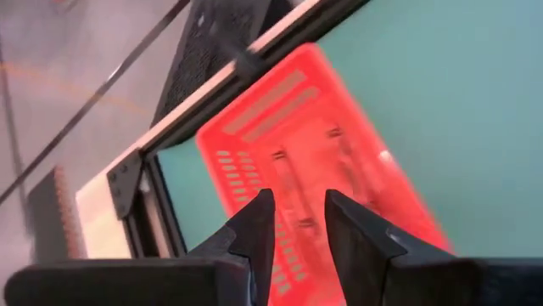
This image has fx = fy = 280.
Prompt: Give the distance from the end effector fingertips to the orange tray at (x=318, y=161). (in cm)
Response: approximately 14.7 cm

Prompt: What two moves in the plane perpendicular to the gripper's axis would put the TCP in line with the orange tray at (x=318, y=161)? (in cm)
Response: right: 3.0 cm; down: 3.6 cm

